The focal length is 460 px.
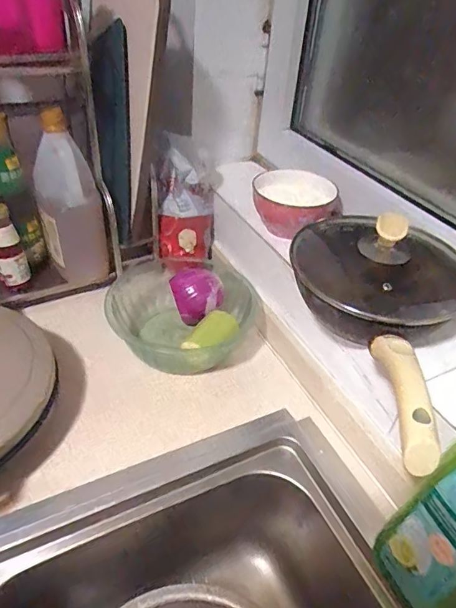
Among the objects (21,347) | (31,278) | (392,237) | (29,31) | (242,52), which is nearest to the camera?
(392,237)

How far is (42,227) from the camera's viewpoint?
0.692 m

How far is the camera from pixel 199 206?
800mm

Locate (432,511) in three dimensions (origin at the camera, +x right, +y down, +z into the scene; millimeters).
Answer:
(176, 179, 394)

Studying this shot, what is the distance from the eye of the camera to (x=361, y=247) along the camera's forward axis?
51.8cm

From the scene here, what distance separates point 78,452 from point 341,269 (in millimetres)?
418

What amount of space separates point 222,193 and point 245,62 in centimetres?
23.2

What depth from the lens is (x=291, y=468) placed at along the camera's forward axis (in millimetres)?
570

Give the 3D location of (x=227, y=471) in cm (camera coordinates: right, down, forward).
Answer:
(0.0, 20.1, 55.0)

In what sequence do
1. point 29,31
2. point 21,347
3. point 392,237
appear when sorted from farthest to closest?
1. point 29,31
2. point 21,347
3. point 392,237

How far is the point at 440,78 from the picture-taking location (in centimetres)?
89.2

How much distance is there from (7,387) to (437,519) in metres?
0.440

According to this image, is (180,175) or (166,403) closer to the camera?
(166,403)

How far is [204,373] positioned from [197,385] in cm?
2.2

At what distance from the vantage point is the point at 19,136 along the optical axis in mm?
760

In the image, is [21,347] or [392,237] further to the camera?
[21,347]

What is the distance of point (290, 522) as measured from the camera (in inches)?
23.58

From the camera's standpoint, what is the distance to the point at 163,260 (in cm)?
75.8

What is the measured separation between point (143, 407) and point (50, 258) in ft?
0.938

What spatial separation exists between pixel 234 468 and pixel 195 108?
0.598m

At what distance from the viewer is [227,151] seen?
0.846 m

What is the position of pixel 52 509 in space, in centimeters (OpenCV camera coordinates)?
(-18.8, 22.0, 48.9)

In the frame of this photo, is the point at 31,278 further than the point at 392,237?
Yes
